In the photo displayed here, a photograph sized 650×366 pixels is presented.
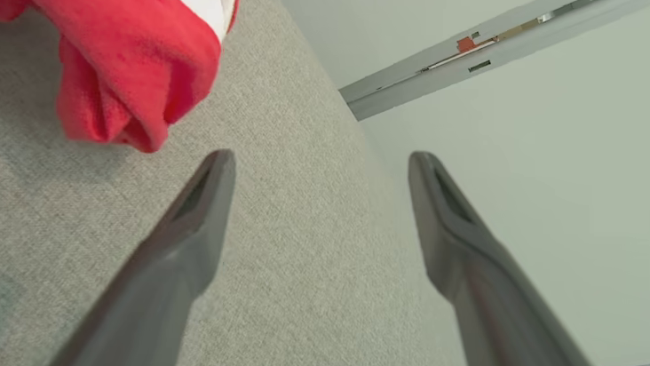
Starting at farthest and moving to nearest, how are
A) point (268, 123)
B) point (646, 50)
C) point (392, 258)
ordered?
point (646, 50), point (392, 258), point (268, 123)

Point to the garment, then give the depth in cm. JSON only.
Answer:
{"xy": [130, 3], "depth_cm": 11.5}

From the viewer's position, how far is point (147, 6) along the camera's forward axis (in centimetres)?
12.1

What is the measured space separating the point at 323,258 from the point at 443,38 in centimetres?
50.7

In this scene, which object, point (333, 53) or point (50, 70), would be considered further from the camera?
point (333, 53)

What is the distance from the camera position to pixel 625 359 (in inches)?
45.07

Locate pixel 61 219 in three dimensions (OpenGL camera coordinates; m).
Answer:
(-0.097, -0.014, -0.156)

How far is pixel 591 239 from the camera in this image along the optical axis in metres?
0.903

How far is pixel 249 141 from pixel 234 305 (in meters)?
0.097

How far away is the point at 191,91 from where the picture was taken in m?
0.156

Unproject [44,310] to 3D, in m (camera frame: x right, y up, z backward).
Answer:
(-0.095, -0.044, -0.146)

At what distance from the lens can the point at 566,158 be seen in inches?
31.05

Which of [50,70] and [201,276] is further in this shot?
[50,70]

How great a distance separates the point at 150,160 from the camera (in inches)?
7.73

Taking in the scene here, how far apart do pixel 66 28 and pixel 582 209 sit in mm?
946

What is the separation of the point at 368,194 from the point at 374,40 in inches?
14.91

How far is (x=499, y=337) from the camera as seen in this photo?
0.226 ft

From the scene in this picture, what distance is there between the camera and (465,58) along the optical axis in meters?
0.691
